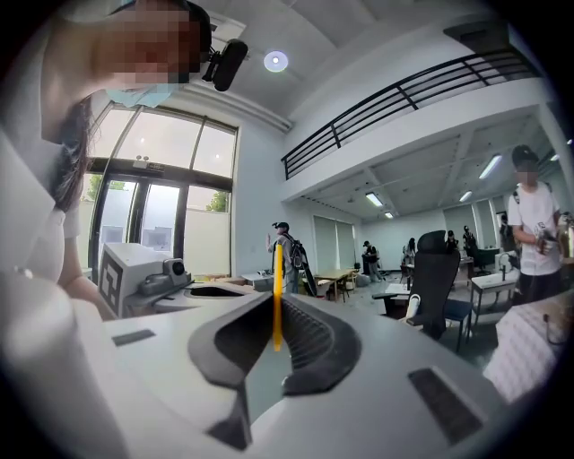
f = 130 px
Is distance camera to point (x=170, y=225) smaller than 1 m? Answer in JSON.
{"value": false}

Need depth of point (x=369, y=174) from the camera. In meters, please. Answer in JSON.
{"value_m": 2.26}

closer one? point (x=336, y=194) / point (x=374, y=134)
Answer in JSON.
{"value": "point (x=374, y=134)"}

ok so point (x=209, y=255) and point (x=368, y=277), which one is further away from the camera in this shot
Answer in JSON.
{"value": "point (x=368, y=277)"}

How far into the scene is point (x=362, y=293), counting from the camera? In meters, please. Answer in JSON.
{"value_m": 3.50}

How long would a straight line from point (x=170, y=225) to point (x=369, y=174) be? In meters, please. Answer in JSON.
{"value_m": 3.89}

